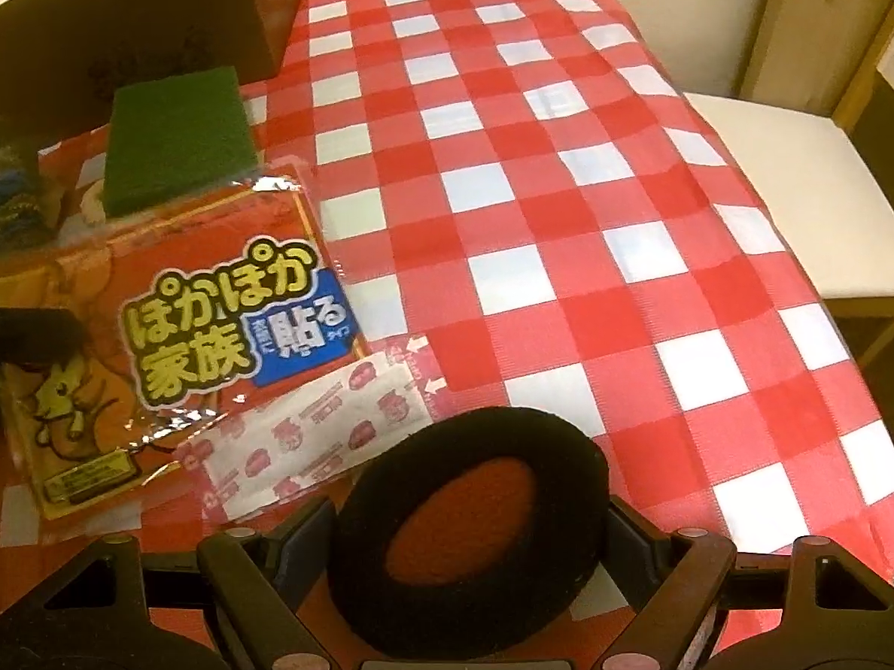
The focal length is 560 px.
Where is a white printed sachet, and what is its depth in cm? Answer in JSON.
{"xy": [309, 444], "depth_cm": 17.2}
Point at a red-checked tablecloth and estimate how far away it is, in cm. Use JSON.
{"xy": [542, 150], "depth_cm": 24.4}
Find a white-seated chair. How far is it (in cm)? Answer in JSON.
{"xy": [843, 167], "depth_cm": 70.4}
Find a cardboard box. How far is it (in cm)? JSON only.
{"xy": [89, 1], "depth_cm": 21.0}
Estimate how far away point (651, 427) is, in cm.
17.7
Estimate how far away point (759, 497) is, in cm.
16.1
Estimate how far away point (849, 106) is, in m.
0.727
